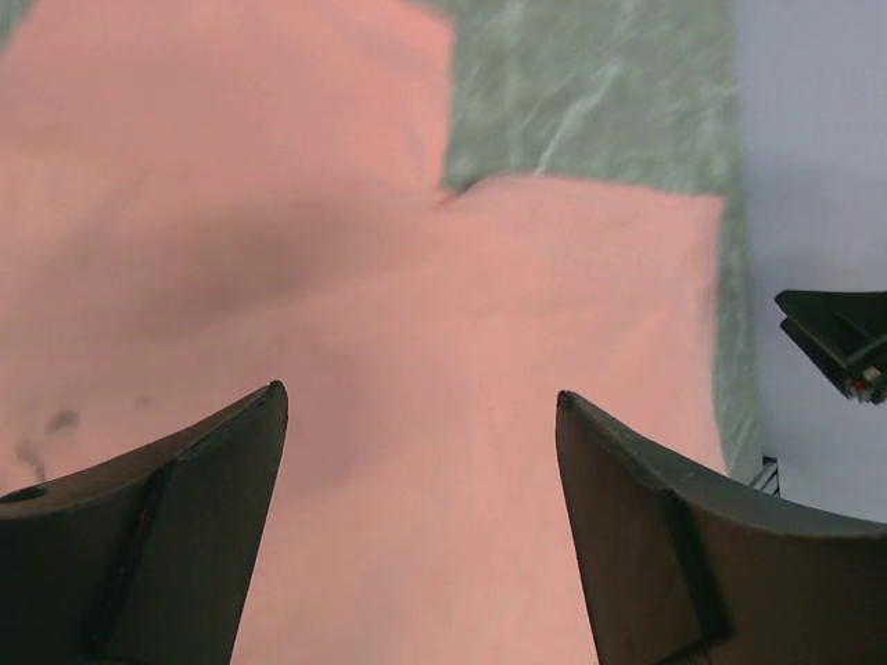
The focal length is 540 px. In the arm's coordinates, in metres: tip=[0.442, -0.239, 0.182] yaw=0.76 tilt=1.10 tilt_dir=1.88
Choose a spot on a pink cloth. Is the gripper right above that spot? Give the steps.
Pink cloth: pixel (226, 215)
Spot straight below the gripper: (229, 382)
Offset right in the picture ≈ -0.007 m
Offset up in the picture ≈ 0.081 m
Picture right, in the arm's axes = (cos(yaw), sin(yaw)) = (cos(0.76), sin(0.76)) = (0.725, 0.689)
Picture up, in the arm's axes = (-sin(yaw), cos(yaw)) = (-0.689, 0.725)
Move = offset right * picture right + offset up * picture up = -0.007 * (0.725, 0.689) + 0.081 * (-0.689, 0.725) = (-0.061, 0.054) m
Target = tip + move = (0.442, -0.239) + (-0.061, 0.054) = (0.381, -0.185) m
Distance to move = sqrt((-0.061)^2 + 0.054^2) = 0.081 m
Lined up (within 0.02 m)? 0.081 >= 0.02, so no
